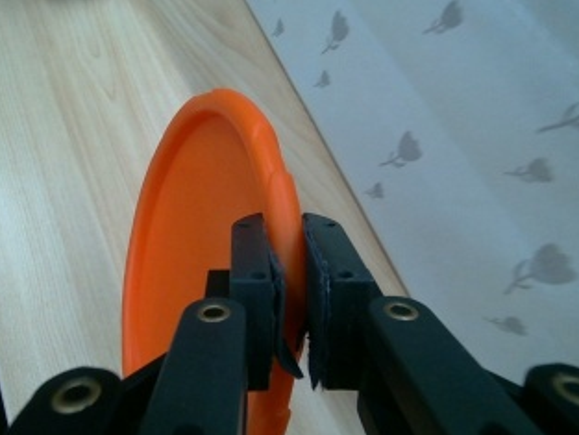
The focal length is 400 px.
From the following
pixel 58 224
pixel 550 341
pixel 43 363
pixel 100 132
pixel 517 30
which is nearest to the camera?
pixel 517 30

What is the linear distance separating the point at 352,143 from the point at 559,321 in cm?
16.5

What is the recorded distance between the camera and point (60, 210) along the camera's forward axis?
273 mm

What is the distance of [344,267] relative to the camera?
0.268 feet

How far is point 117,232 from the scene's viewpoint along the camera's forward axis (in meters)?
0.274

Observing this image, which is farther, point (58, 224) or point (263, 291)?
point (58, 224)

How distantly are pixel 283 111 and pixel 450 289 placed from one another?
194 mm

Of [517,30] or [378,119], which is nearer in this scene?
[517,30]

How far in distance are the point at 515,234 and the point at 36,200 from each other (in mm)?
298

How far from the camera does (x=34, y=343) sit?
234 mm

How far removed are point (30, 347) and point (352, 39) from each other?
0.282 meters

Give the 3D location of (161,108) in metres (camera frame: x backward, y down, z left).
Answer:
(-0.326, -0.091, 0.107)

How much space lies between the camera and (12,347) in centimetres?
23.1

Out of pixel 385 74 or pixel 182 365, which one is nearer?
pixel 182 365

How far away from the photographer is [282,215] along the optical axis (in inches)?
3.89

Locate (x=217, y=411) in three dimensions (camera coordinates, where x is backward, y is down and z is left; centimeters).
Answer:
(-5.0, 2.5, 0.9)

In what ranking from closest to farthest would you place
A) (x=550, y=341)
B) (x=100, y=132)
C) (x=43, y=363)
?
(x=550, y=341)
(x=43, y=363)
(x=100, y=132)

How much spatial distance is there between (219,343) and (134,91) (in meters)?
0.317

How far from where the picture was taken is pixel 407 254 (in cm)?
27.8

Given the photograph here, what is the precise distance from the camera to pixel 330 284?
0.256 feet

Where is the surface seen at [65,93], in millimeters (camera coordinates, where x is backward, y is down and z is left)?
(-314, -102, 185)

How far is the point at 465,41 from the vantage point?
0.195 metres
